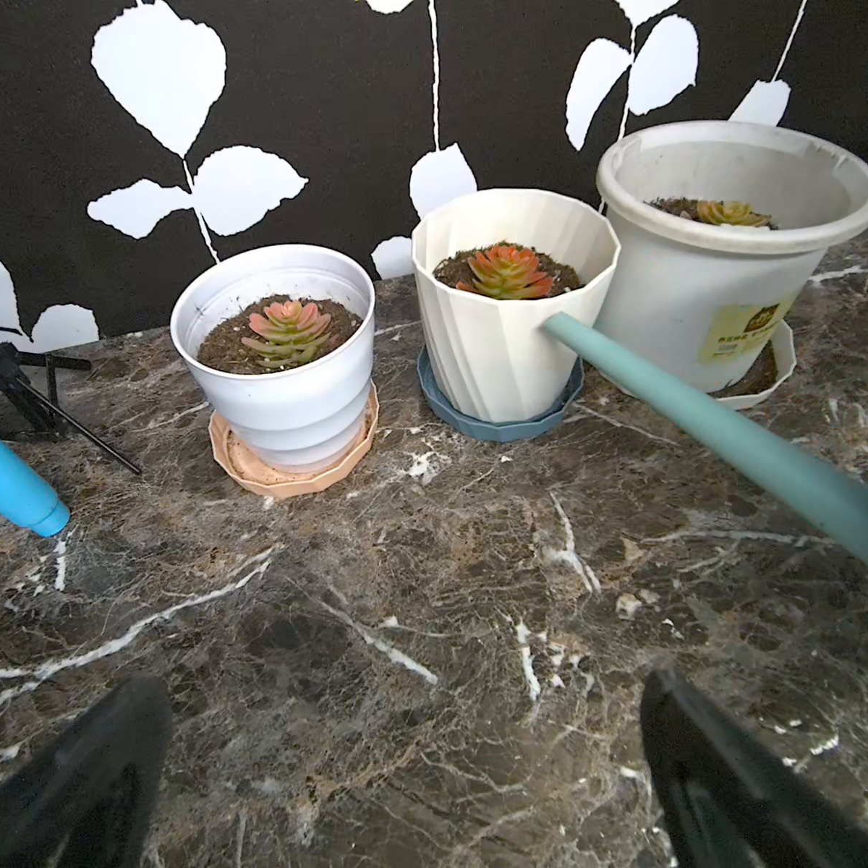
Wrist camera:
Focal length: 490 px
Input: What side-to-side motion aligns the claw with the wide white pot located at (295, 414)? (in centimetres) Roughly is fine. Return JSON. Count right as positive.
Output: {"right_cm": -7}
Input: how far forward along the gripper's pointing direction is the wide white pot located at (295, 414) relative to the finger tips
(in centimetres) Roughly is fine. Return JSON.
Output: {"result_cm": 21}
